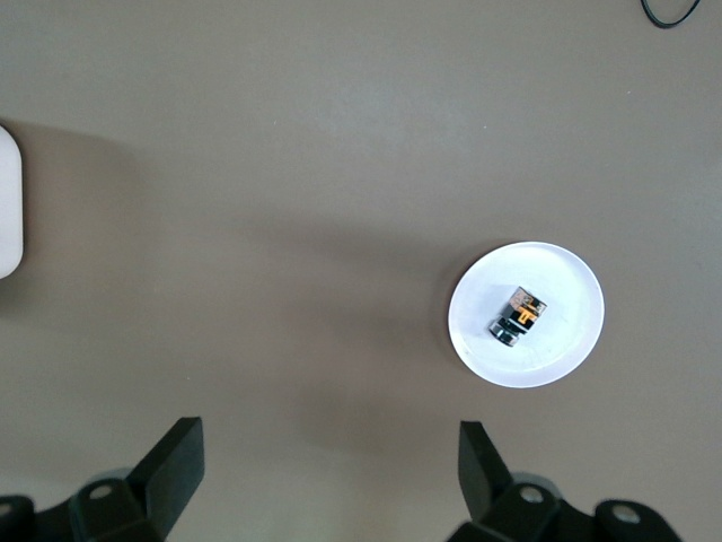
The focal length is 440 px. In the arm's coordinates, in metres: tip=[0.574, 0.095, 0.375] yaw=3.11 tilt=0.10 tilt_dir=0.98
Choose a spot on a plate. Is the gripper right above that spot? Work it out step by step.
Plate: at (553, 273)
Going straight down, the gripper lands at: (368, 259)
Error right in the image ≈ 0.225 m
Error up in the image ≈ -0.018 m
Image right, in the arm's axes = (cos(yaw), sin(yaw)) = (cos(3.11), sin(3.11)) = (-1.000, 0.032)
Image up, in the arm's axes = (-sin(yaw), cos(yaw)) = (-0.032, -1.000)
Move = error right × image right + error up × image up = 0.225 × (-1.000, 0.032) + (-0.018) × (-0.032, -1.000) = (-0.224, 0.025) m
New position = tip + move = (0.574, 0.095) + (-0.224, 0.025) = (0.350, 0.120) m
Distance to move = √((-0.224)² + 0.025²) = 0.225 m
Lined up (within 0.02 m)? 0.225 ≥ 0.02, so no
